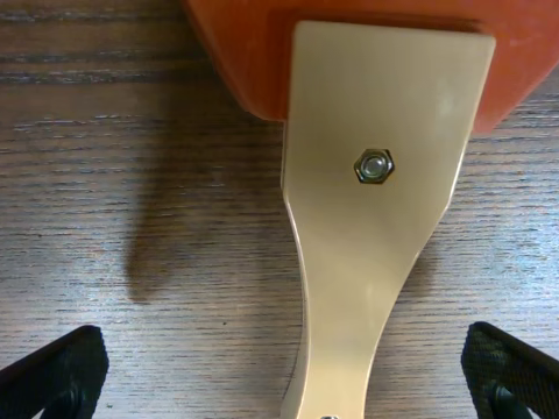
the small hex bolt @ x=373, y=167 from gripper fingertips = 5.1 cm
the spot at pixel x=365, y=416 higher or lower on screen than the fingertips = lower
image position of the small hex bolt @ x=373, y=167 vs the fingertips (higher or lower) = higher
